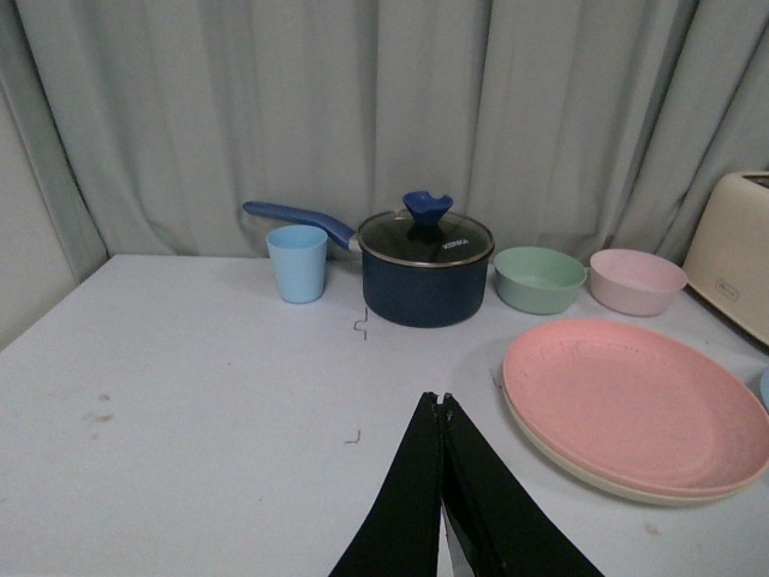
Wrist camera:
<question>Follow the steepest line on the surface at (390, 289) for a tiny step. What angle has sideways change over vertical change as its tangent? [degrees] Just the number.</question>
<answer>6</answer>
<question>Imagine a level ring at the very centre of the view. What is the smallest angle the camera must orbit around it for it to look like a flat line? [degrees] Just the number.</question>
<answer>31</answer>
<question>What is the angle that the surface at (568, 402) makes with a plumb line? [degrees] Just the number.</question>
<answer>88</answer>
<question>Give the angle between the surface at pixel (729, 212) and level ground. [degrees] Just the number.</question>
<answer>86</answer>
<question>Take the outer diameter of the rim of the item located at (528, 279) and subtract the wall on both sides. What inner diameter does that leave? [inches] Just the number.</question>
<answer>4.4</answer>
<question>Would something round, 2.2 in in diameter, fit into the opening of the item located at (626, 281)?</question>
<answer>Yes.</answer>
